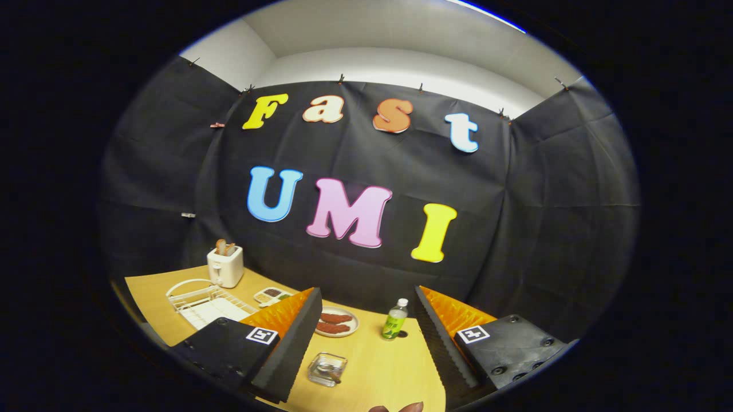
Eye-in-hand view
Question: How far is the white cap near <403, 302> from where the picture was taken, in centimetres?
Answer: I'd say 51.6 cm.

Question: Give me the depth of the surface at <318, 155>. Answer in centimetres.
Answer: About 89.6 cm.

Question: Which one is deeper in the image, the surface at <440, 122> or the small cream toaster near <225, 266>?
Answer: The surface at <440, 122> is further.

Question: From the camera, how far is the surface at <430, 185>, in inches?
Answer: It's 33.8 in away.

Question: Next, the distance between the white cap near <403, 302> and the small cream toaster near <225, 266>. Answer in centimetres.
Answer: I get 69.0 cm.

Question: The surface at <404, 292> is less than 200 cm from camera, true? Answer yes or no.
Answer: Yes.

